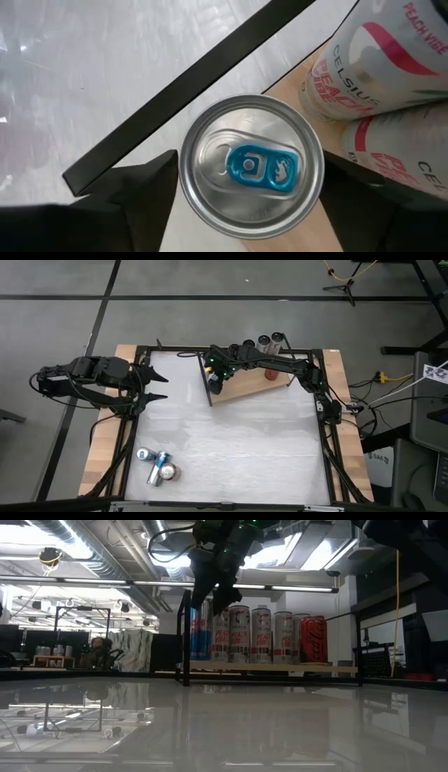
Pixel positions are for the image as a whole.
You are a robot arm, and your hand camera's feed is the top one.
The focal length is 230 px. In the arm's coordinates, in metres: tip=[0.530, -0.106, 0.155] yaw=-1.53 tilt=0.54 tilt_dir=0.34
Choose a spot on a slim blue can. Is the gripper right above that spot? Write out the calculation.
Slim blue can: pixel (252, 168)
Going straight down, the gripper lands at: (244, 165)
Offset right in the picture ≈ 0.005 m
Offset up in the picture ≈ -0.001 m
Picture right, in the arm's axes = (cos(yaw), sin(yaw)) = (cos(-1.53), sin(-1.53)) = (0.041, -0.999)
Picture up, in the arm's axes = (-sin(yaw), cos(yaw)) = (0.999, 0.041)
Move = offset right * picture right + offset up * picture up = 0.005 * (0.041, -0.999) + (-0.001) * (0.999, 0.041) = (-0.001, -0.005) m
New position = tip + move = (0.530, -0.106) + (-0.001, -0.005) = (0.529, -0.111) m
Length of the move = sqrt((-0.001)^2 + (-0.005)^2) = 0.005 m
Lined up (within 0.02 m)? 0.005 < 0.02, so yes
